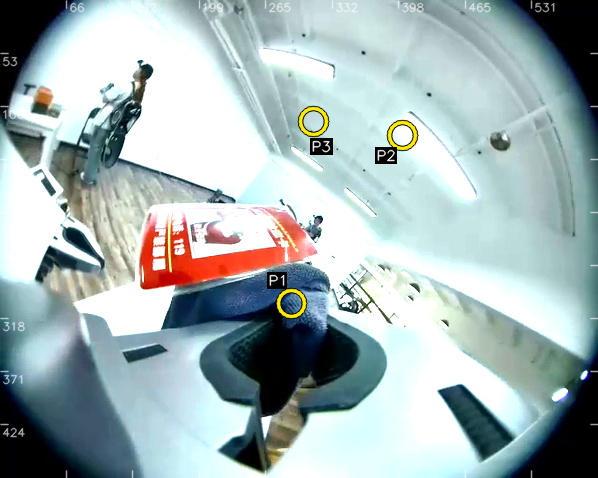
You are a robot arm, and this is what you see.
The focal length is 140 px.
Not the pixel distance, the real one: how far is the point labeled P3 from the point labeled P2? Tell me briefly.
256 centimetres

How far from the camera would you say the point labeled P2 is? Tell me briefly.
Close to 196 centimetres.

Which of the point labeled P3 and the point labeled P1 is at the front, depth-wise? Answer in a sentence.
The nearer one is the point labeled P1.

